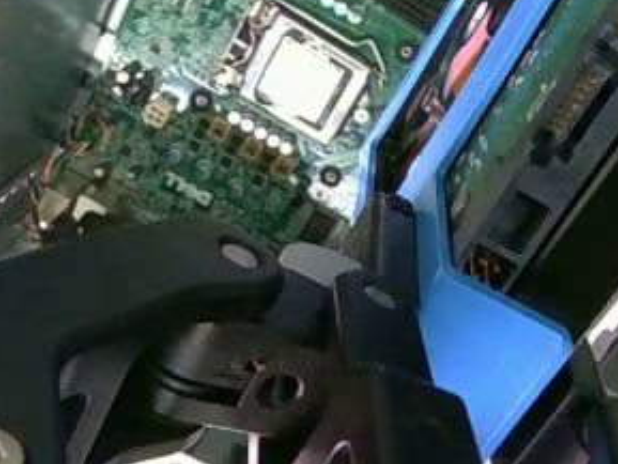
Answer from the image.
Of the disk at 574,45 and pixel 26,227, which has the smaller depth? Tell me briefly.
Answer:
Should be the disk at 574,45.
From where this photo was taken, how far away is pixel 456,253 in centimeters? Tell me briefly.
Answer:
Depth: 13.6 cm.
The disk at 574,45 to pixel 50,20, how far in centimeters? Answer in a sentence.
Answer:
The distance is about 27.9 cm.
Would pixel 584,189 be more than 30 cm from the camera in this shot? Answer yes or no.
Answer:
No
